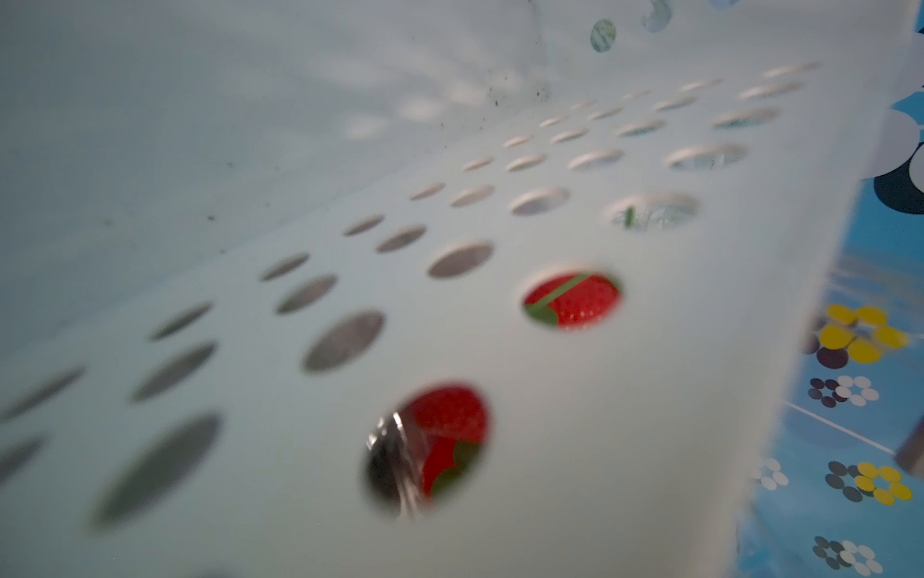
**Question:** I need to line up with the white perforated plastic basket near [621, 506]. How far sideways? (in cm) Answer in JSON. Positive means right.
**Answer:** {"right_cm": 1.3}

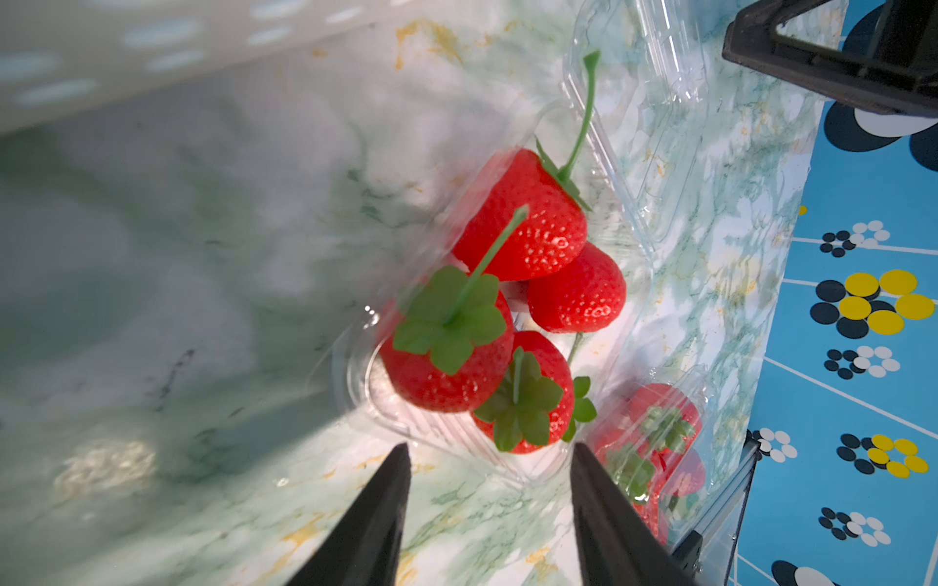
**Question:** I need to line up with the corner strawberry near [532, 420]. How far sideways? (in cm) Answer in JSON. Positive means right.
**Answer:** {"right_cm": 1.7}

